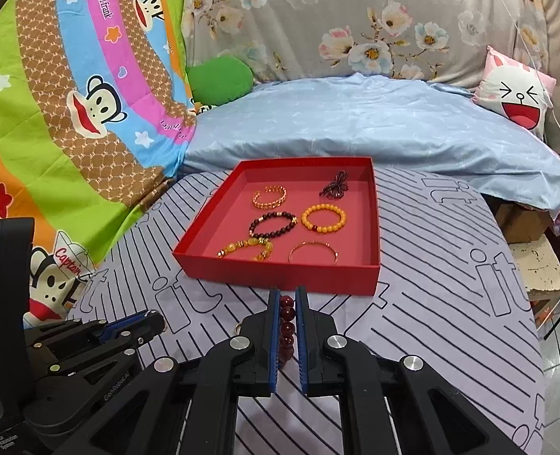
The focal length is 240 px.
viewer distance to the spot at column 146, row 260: 36 centimeters
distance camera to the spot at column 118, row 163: 51 centimeters
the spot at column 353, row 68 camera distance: 102 centimeters
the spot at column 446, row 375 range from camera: 16 centimeters
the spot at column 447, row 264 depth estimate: 25 centimeters
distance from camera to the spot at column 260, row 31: 94 centimeters
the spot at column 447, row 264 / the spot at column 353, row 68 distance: 116 centimeters
